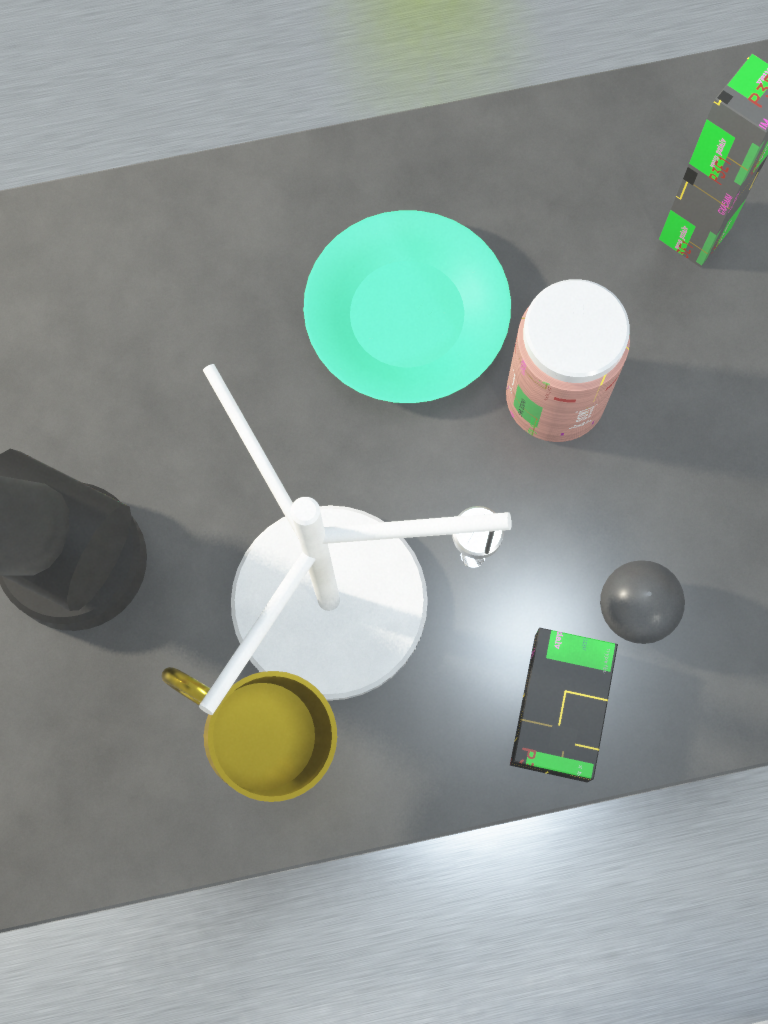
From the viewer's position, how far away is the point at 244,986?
1.620 metres

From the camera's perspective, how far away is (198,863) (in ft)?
3.099

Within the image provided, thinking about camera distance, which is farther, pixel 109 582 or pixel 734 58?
pixel 734 58

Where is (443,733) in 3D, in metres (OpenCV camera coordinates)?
(0.041, 0.152, 0.964)

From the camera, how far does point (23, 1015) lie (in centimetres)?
161.5

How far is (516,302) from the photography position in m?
1.044

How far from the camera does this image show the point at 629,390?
1025mm

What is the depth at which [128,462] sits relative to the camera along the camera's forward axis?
40.03 inches

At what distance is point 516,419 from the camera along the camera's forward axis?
100.9 cm

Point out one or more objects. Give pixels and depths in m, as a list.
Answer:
- box (564, 705): 0.933 m
- ball (642, 602): 0.929 m

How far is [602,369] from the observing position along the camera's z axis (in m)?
0.888

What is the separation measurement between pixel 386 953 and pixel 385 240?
921mm

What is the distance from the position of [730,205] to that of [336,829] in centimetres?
49.9

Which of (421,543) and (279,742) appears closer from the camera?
(279,742)

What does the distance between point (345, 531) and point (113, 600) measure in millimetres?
243

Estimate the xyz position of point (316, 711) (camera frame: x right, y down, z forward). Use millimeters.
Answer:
(-41, 121, 851)

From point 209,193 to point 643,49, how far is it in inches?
41.57

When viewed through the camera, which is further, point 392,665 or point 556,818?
point 556,818
